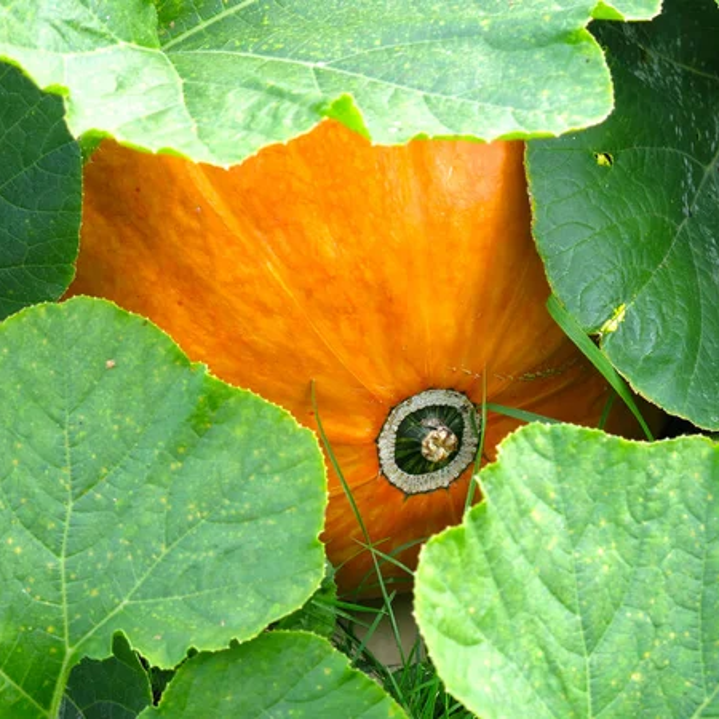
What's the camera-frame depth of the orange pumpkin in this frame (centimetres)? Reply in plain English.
The orange pumpkin has a depth from the camera of 93.6cm.
